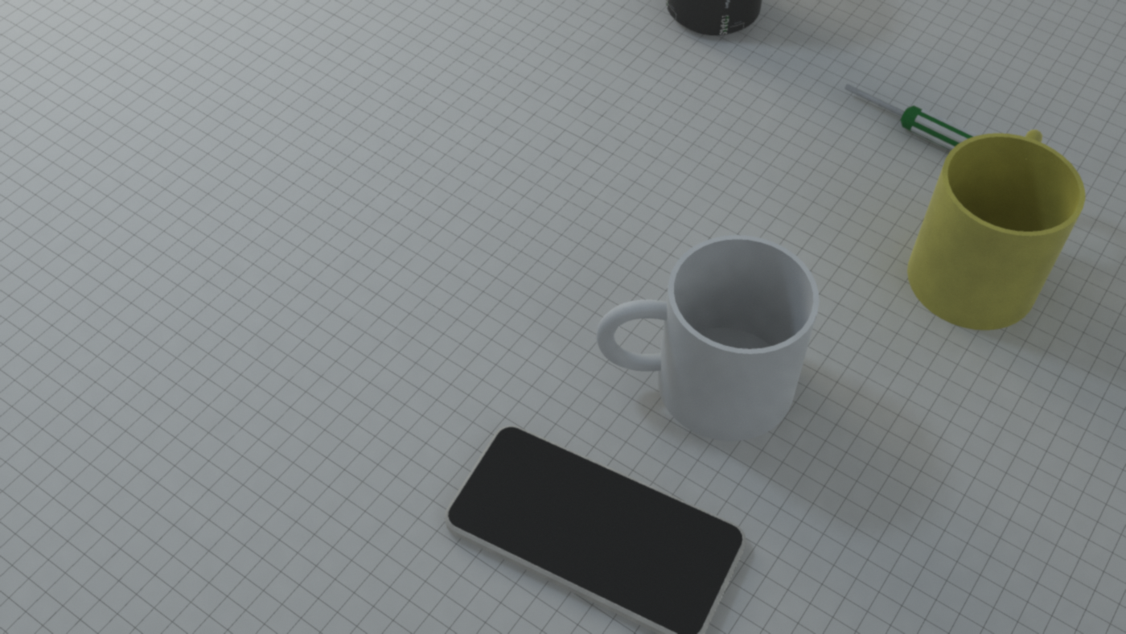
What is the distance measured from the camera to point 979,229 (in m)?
0.674

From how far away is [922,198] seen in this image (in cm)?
79.9

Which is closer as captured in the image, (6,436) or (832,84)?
(6,436)

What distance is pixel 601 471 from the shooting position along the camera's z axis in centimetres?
66.7

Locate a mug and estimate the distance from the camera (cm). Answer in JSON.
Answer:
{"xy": [982, 255], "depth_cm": 68.6}

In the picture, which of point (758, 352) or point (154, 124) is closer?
point (758, 352)

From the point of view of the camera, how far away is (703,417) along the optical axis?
676 mm

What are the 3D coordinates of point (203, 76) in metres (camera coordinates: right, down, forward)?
(-0.254, -0.170, 0.865)

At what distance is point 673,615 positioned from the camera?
61.7 centimetres

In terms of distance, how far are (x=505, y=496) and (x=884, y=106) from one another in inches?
15.37

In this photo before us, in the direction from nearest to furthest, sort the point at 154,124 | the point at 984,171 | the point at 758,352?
the point at 758,352
the point at 984,171
the point at 154,124

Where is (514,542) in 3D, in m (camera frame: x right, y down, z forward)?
(-0.025, 0.118, 0.641)

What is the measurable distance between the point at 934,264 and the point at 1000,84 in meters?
0.216

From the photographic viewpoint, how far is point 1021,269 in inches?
27.11

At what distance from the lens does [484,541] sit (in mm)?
641

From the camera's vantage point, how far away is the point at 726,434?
682 mm

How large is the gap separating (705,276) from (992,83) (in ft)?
1.047

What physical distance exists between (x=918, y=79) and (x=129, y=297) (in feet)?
1.812
